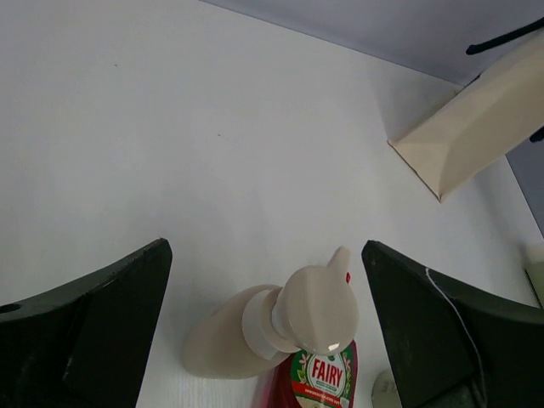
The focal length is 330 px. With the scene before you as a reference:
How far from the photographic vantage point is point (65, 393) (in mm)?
74

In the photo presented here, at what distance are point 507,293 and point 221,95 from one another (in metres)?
0.581

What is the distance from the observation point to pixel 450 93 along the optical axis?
31.08 inches

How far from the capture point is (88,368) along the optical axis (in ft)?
0.267

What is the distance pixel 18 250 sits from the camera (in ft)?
1.005

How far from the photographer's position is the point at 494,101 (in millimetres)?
490

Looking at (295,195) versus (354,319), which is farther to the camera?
(295,195)

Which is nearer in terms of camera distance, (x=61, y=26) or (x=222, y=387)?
(x=222, y=387)

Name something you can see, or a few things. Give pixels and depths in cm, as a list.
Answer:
- pump bottle [281,327]: 17.5 cm

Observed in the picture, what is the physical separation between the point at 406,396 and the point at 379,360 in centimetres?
34.7

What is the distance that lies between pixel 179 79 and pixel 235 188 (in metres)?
0.182

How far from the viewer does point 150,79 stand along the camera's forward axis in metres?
0.448

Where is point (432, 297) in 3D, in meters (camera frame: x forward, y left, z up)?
(0.089, -0.043, -0.025)

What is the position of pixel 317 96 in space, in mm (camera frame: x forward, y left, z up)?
(577, -77, 193)

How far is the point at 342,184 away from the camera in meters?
0.514

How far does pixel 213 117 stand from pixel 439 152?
390mm

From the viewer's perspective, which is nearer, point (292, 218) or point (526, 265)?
point (292, 218)

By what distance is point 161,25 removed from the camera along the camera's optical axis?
496mm
